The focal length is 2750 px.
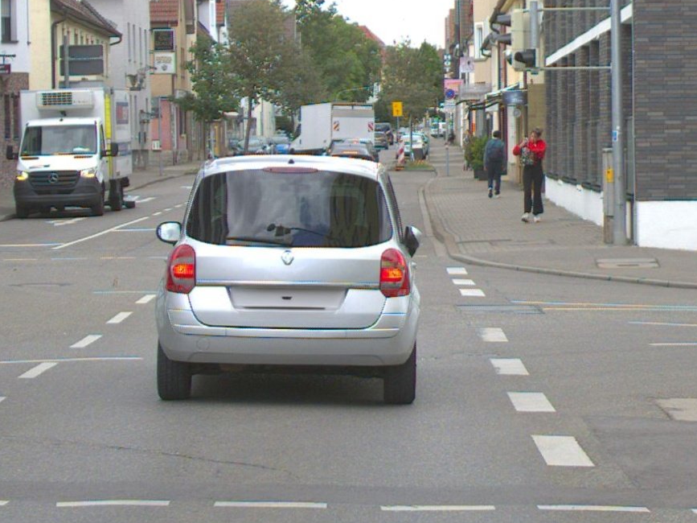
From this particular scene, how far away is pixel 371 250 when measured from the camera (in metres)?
16.8

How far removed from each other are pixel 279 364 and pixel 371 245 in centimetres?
92

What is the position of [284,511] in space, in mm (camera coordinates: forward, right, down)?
(12322, -286, 1105)

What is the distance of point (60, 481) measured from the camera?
13.3 m

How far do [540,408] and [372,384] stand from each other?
1.11 metres

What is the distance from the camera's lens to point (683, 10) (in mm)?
39161

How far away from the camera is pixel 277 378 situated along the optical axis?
1712 centimetres

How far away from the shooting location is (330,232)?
16.7 meters

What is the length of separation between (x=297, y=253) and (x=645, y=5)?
26.6 metres

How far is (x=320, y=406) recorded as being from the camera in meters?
17.6

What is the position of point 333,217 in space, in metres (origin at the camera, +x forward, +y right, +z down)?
(16.76, -0.09, -0.27)

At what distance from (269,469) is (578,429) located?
2.86m

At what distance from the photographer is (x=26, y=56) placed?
77.9 metres

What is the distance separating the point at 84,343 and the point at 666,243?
17.5 m

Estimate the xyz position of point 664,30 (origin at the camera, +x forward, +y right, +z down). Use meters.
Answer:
(39.26, 4.52, -3.27)

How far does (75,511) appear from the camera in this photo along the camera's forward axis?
12315mm

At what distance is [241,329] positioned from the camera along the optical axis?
16633mm
